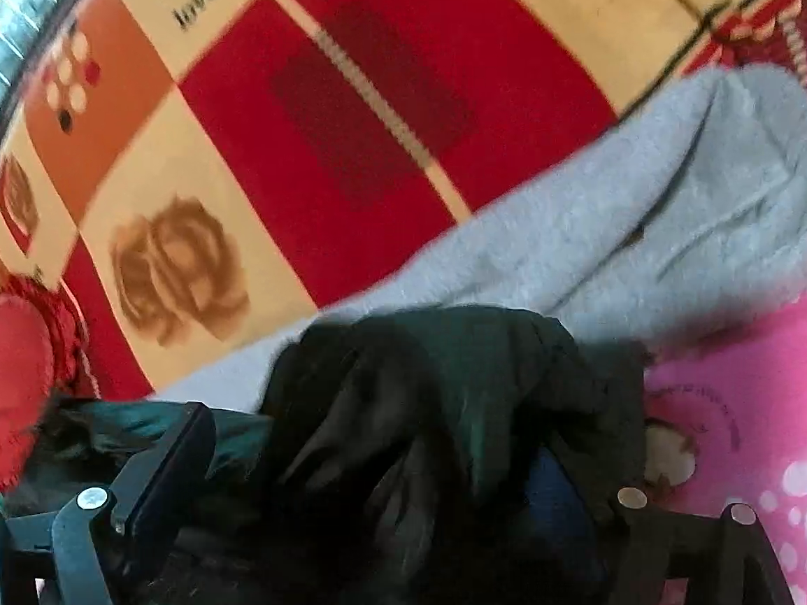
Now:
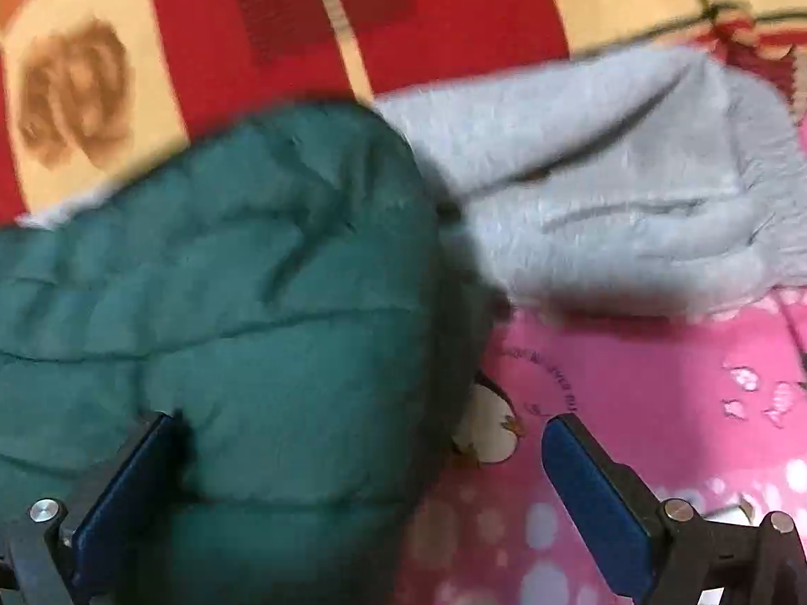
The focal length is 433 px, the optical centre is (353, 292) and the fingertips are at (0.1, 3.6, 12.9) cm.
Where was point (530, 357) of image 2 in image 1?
[682, 389]
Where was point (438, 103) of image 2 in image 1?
[533, 200]
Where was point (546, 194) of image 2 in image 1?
[649, 248]
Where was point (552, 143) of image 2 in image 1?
[641, 203]
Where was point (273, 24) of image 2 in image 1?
[356, 170]
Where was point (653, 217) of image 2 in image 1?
[735, 231]
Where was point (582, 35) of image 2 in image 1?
[621, 95]
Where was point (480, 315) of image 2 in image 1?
[630, 374]
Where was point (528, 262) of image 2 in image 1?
[658, 311]
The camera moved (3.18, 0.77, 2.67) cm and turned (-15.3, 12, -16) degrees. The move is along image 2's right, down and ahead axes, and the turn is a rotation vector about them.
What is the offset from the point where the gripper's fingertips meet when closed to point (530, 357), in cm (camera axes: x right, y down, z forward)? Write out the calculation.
Match in image 1: (682, 389)
Lens distortion: too large to triangulate
Estimated depth ≈ 16.2 cm
Right of the camera ≈ 7.1 cm
Down from the camera ≈ 2.6 cm
Offset = (right, down, depth) - fingertips = (7.1, 2.6, 16.2) - (0.1, 3.6, 12.9) = (7.0, -1.0, 3.3) cm
Between the fingers? no
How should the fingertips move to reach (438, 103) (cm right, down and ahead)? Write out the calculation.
Match in image 1: (533, 200)
Lens distortion: too large to triangulate
Estimated depth ≈ 21.6 cm
Right of the camera ≈ 4.6 cm
Down from the camera ≈ -10.2 cm
Offset = (right, down, depth) - fingertips = (4.6, -10.2, 21.6) - (0.1, 3.6, 12.9) = (4.5, -13.8, 8.7) cm
Between the fingers? no
